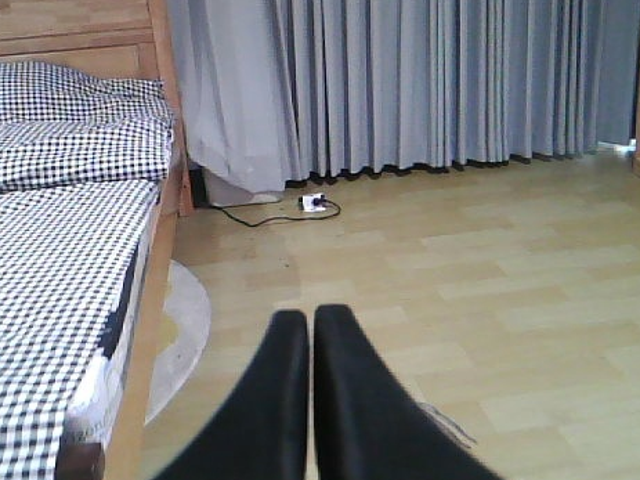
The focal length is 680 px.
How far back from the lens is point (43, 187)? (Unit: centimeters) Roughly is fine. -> The depth is 180 centimeters.
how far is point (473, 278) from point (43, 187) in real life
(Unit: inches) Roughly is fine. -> approx 52 inches
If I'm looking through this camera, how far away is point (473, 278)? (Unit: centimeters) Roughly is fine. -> Its depth is about 225 centimeters.
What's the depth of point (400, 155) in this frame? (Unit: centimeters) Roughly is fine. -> I'd say 319 centimeters.
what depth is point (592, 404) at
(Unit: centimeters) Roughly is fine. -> Close to 165 centimeters.
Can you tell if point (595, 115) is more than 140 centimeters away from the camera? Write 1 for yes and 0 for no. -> 1
